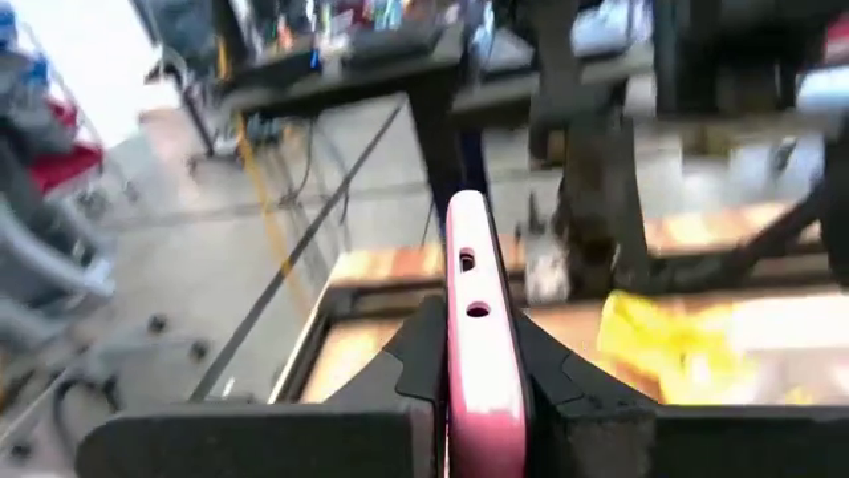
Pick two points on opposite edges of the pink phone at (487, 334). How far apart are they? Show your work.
True size ≈ 1.1 cm
Endpoints: (448, 335), (513, 334)
Size in the image = √((513 − 448)² + (335 − 334)²) = 65 px
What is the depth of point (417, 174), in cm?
278.5
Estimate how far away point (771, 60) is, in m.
0.198
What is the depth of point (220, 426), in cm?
3.4
